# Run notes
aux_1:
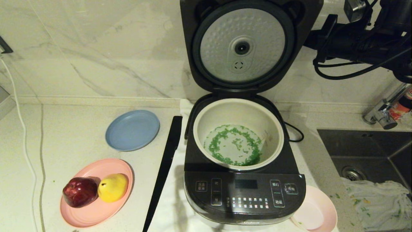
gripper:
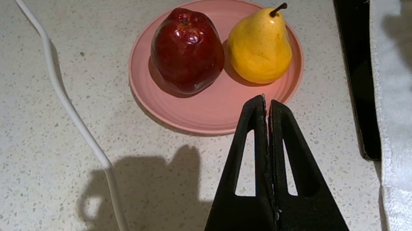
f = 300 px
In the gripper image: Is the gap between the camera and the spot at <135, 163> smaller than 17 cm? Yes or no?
no

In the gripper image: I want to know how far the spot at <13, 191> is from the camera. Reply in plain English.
The scene depth at the spot at <13, 191> is 31.3 cm.

